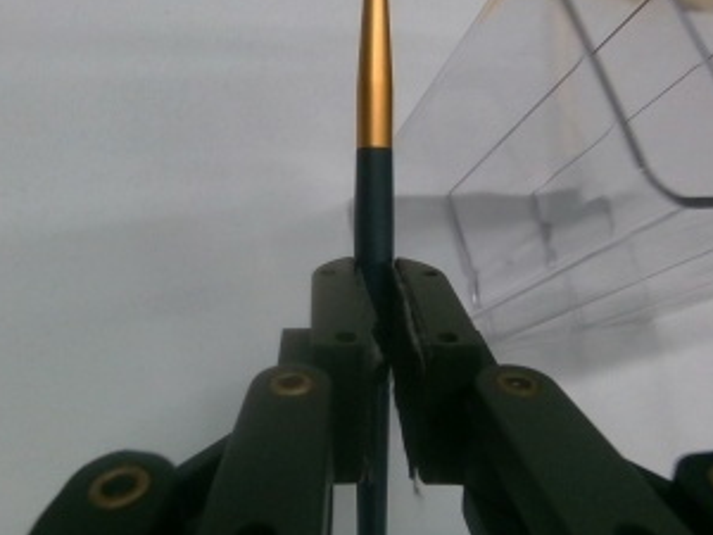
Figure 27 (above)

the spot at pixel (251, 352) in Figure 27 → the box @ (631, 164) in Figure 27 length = 10.8 centimeters
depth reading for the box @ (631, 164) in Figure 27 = 8.3 centimeters
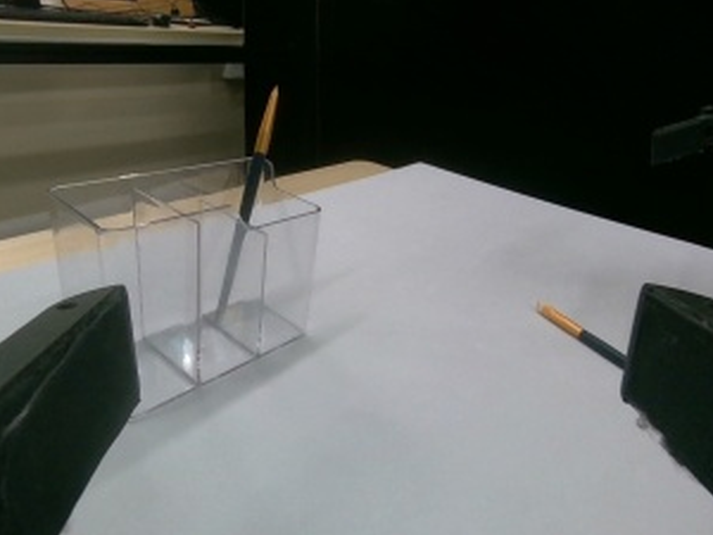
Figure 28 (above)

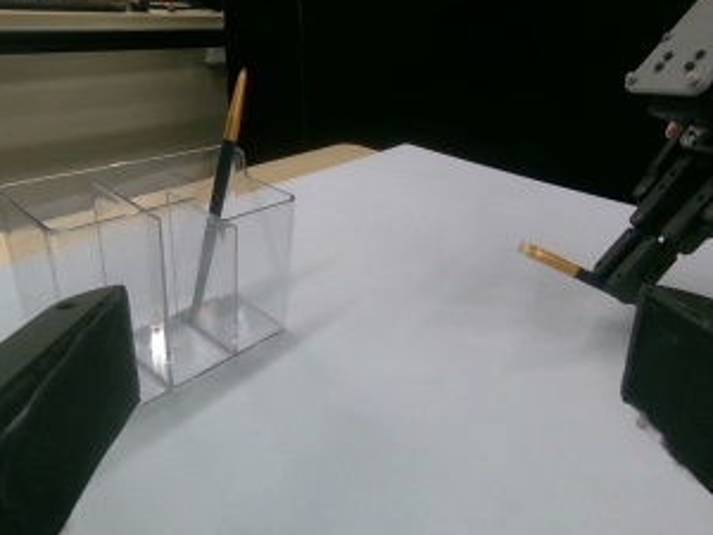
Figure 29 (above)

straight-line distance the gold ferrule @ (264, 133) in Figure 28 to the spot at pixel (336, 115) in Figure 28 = 142.6 centimeters
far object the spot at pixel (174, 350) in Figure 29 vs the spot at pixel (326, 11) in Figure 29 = the spot at pixel (326, 11) in Figure 29
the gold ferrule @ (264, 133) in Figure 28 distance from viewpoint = 30.6 centimeters
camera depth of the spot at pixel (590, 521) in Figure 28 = 23.3 centimeters
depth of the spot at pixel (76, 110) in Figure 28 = 143.5 centimeters
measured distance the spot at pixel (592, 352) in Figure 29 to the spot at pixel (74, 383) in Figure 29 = 32.6 centimeters
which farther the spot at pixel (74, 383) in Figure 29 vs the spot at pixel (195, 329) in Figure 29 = the spot at pixel (195, 329) in Figure 29
